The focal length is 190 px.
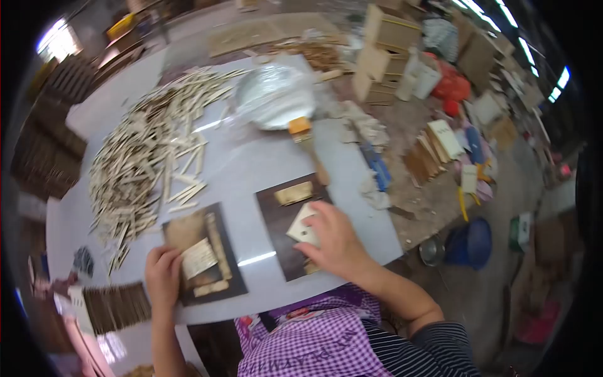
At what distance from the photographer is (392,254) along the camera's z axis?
371mm

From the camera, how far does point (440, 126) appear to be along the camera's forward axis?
1.040 ft

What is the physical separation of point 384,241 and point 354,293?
0.155m

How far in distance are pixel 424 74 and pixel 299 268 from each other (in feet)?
2.228

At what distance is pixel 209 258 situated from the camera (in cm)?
34.1

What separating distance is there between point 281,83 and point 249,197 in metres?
0.273

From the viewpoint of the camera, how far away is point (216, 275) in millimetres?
335

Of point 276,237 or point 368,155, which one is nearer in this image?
point 276,237

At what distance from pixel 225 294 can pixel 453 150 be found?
1.822 feet

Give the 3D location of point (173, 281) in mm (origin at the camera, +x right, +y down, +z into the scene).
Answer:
(-234, 169, 283)

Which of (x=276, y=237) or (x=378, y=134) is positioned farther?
(x=378, y=134)

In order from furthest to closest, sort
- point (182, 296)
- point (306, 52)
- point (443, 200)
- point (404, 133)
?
point (306, 52) → point (404, 133) → point (443, 200) → point (182, 296)

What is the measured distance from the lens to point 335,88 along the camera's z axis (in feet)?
1.831

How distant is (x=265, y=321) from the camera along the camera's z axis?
0.371 meters

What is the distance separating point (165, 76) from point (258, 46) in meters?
0.391

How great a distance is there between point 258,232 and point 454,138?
1.556ft

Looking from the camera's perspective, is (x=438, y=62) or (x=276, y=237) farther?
(x=438, y=62)

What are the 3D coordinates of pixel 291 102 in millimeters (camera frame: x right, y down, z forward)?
(-10, -204, 402)

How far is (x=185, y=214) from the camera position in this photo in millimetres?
368

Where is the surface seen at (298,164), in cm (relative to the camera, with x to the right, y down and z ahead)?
(0.5, -6.0, 41.5)

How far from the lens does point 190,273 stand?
1.061ft

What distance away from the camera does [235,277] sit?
342 mm

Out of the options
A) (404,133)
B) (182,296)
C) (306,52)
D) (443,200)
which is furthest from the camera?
(306,52)
